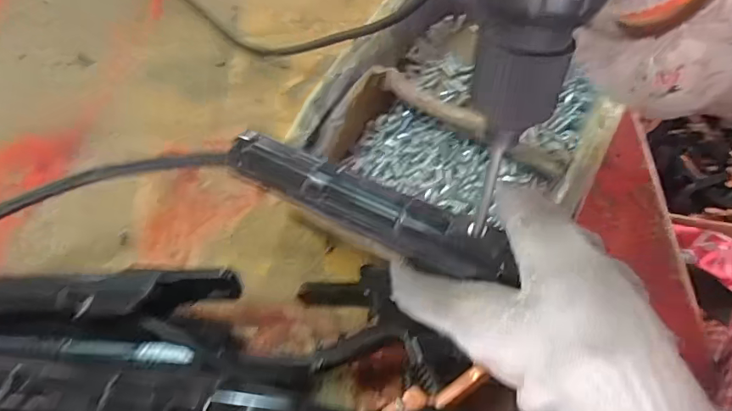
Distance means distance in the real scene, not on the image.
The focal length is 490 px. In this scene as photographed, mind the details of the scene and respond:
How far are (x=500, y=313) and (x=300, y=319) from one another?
15.1 cm

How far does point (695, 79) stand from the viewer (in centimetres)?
19.5

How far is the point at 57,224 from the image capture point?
0.343 m

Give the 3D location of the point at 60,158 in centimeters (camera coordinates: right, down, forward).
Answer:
(-23.0, -3.6, 37.5)

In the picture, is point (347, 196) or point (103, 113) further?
point (103, 113)

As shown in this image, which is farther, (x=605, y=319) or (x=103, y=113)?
(x=103, y=113)

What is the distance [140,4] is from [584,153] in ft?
1.309

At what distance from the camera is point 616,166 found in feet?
1.135

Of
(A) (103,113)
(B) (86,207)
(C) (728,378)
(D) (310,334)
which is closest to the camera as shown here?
(C) (728,378)

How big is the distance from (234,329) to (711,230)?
0.429 metres

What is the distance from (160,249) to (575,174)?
10.88 inches

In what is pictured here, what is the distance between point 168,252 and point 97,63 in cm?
19.4

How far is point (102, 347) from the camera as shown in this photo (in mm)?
278

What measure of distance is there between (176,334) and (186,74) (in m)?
0.231

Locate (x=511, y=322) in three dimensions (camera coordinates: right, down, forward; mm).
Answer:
(57, 46, 187)

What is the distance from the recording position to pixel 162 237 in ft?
1.119

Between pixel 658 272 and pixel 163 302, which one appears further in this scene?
pixel 658 272

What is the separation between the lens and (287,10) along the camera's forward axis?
0.447 meters

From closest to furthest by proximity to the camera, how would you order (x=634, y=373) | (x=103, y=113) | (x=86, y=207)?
1. (x=634, y=373)
2. (x=86, y=207)
3. (x=103, y=113)

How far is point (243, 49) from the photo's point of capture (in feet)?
1.378

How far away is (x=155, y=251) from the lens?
0.338 m

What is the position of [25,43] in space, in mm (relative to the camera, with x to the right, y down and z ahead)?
(-291, -138, 428)

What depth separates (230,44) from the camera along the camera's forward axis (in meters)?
0.423
